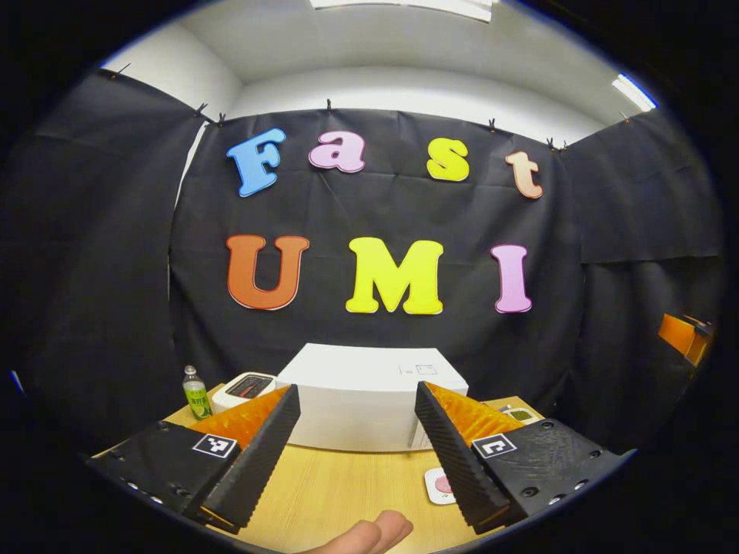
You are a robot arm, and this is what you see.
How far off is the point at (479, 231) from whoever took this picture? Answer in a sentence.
That's 843 millimeters.

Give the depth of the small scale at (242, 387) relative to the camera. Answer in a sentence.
That's 487 millimeters.

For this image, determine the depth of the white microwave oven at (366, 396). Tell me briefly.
Estimated at 411 millimeters.

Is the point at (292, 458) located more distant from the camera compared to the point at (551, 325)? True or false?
false

